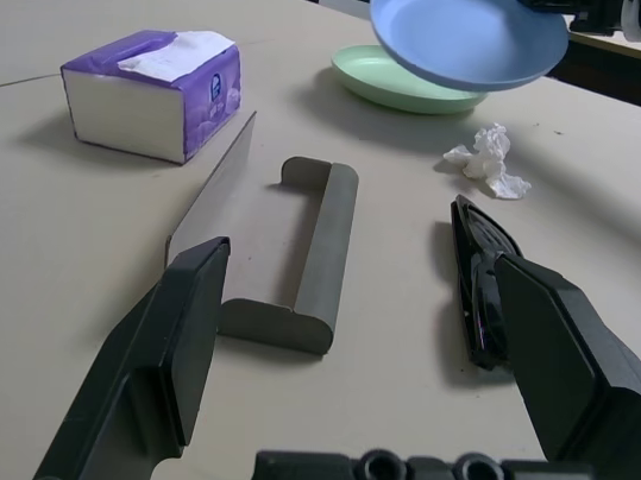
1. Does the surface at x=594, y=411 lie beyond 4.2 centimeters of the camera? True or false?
true
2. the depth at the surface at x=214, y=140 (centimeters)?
40.8 centimeters
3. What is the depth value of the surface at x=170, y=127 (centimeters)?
35.2 centimeters
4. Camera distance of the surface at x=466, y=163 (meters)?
0.433 meters
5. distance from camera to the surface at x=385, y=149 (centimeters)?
44.6 centimeters
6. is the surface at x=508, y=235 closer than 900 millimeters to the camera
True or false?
true
